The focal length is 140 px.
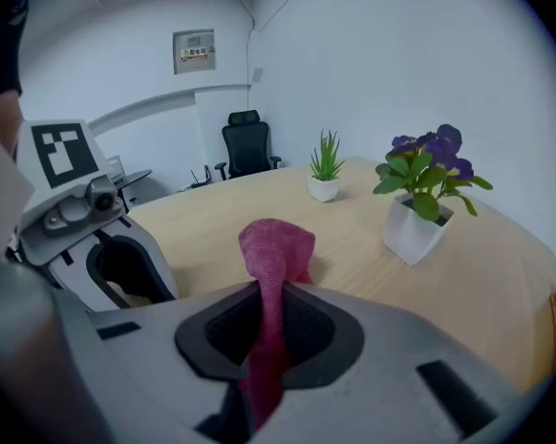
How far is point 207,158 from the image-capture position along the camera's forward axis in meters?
1.572

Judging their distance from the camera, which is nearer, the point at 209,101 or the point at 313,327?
the point at 313,327

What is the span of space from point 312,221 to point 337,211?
0.191 ft

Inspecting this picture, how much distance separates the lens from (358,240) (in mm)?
191

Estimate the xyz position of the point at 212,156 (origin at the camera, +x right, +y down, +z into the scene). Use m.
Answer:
(-0.823, -0.824, 1.583)

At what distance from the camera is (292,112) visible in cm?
105.2

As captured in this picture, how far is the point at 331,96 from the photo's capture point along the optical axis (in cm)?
69.0

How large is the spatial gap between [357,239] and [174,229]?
311 millimetres

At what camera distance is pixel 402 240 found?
5.47 inches

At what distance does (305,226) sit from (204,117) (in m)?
1.893

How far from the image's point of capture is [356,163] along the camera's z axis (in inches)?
21.62

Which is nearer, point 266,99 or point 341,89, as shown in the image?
point 341,89

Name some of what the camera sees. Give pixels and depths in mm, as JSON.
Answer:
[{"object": "pink cloth", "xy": [273, 248], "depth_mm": 112}]

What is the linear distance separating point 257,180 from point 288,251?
0.333 meters

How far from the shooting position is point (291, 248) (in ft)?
0.394

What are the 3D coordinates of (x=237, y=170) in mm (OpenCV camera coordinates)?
(-479, -608, 1582)

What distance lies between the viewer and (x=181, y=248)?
19.2 cm

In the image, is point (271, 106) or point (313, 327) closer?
point (313, 327)
